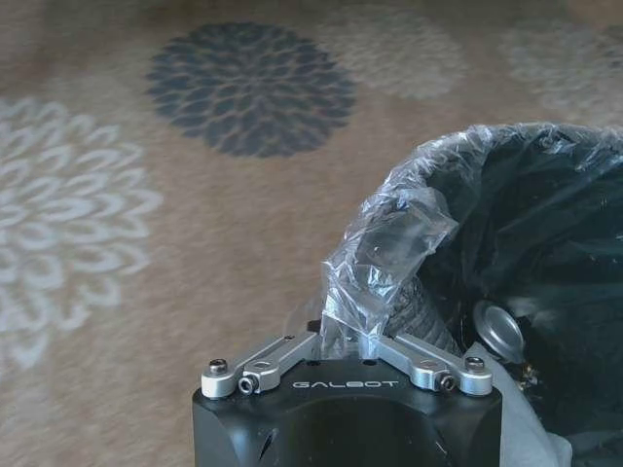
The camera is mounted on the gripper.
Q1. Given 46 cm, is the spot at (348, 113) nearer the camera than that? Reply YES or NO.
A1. NO.

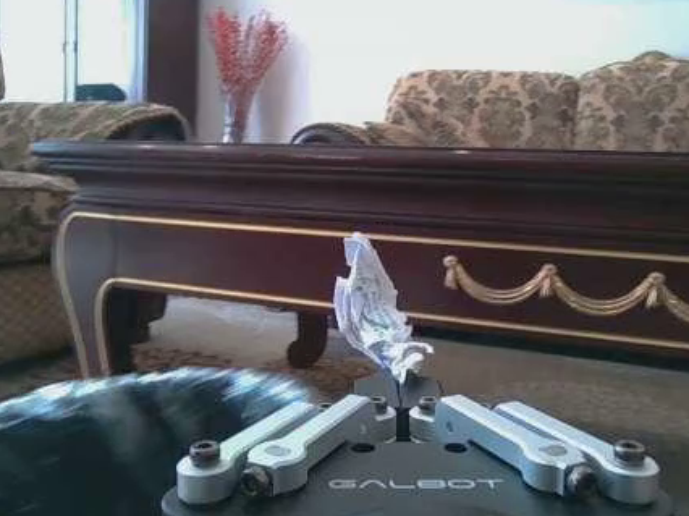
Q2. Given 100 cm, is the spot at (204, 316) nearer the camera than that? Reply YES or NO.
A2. NO.

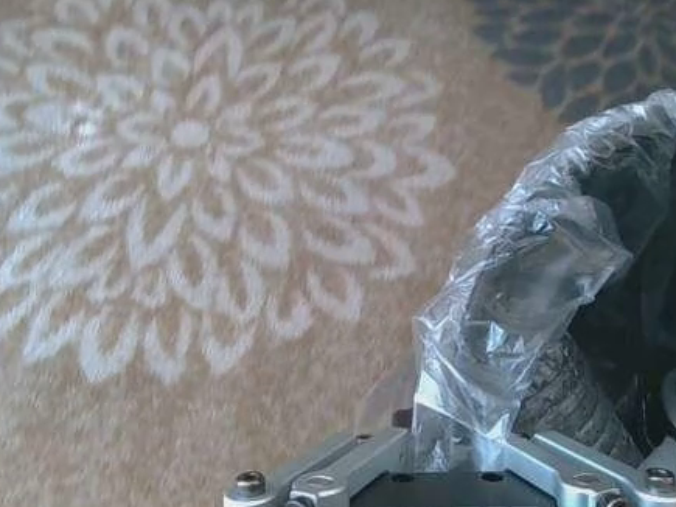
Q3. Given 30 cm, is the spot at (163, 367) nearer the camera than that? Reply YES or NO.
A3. NO.

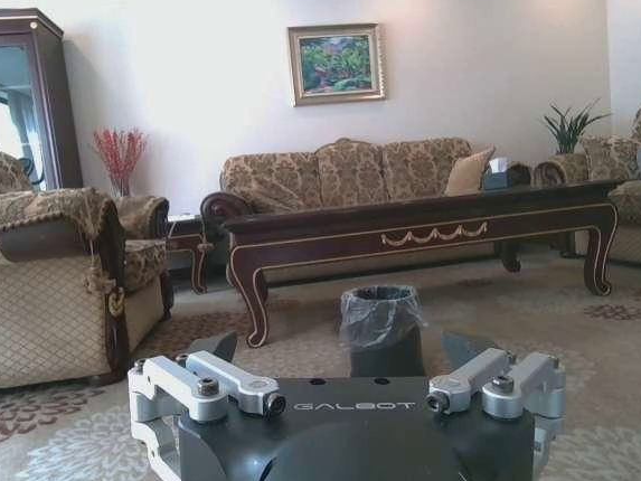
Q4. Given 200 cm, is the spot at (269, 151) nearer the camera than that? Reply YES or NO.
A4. NO.

